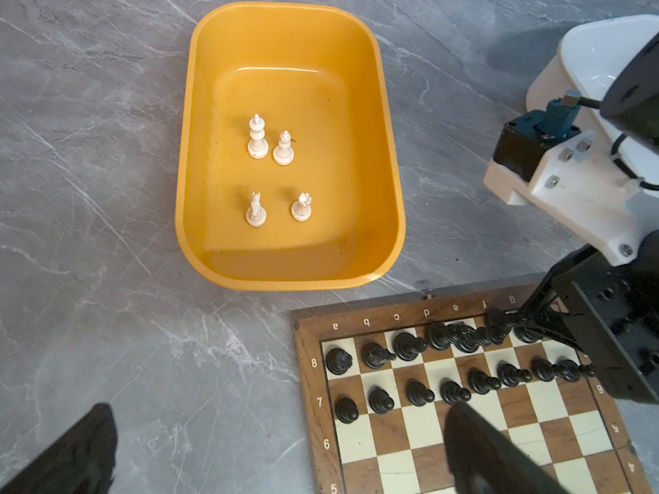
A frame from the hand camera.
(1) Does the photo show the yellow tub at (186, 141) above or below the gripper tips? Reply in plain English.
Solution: The yellow tub at (186, 141) appears above the gripper tips in the photo.
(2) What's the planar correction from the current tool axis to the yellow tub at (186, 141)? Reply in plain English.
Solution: The lateral and vertical move bringing the gripper in line with the yellow tub at (186, 141) is 2.7 inches to the left and 1.1 inches up.
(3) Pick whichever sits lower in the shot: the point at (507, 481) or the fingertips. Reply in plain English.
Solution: In the shot, the point at (507, 481) appears lower than the fingertips.
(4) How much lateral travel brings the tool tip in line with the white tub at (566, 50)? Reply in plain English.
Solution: Laterally, the white tub at (566, 50) lies away from the gripper tips by 11.4 inches to the right.
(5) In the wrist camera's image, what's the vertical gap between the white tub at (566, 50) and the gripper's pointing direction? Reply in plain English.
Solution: In the tool frame, the up-or-down offset from the tool line to the white tub at (566, 50) is 3.2 inches up.
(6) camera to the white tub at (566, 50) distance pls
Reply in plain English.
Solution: By my estimate, the white tub at (566, 50) is 13.5 inches from the camera.
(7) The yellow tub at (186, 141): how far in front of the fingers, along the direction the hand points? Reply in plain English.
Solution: In the pointing direction, the distance still to close between the jaws and the yellow tub at (186, 141) is 7.7 inches.
